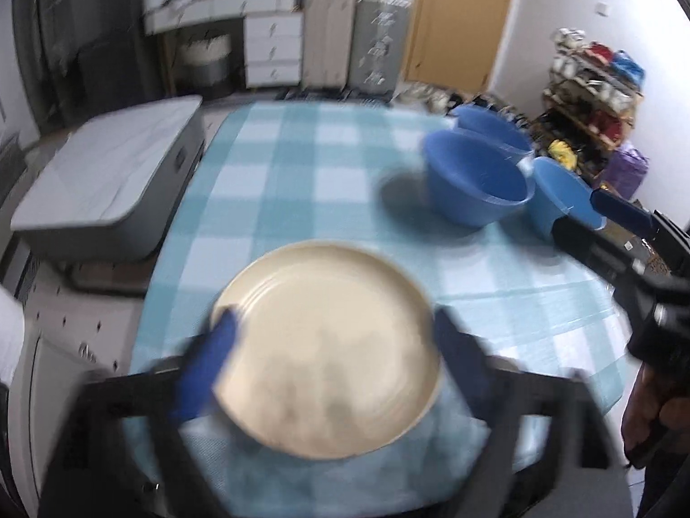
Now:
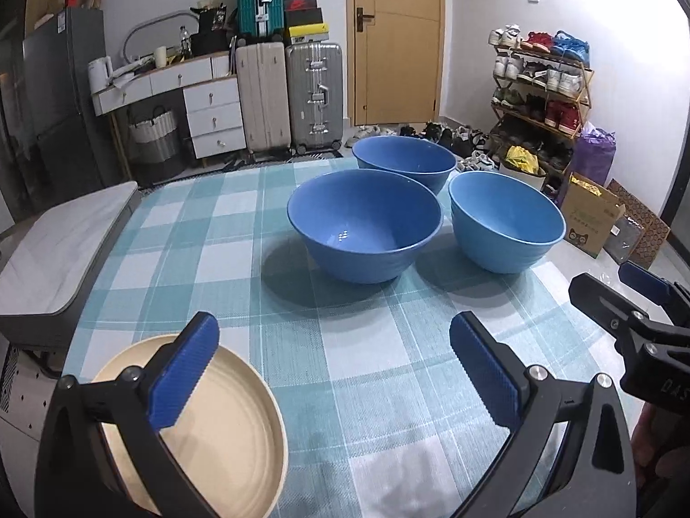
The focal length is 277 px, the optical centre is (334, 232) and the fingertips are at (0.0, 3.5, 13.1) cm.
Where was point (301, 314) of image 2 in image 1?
[417, 240]
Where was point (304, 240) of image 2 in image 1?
[431, 180]
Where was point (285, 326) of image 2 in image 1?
[406, 248]
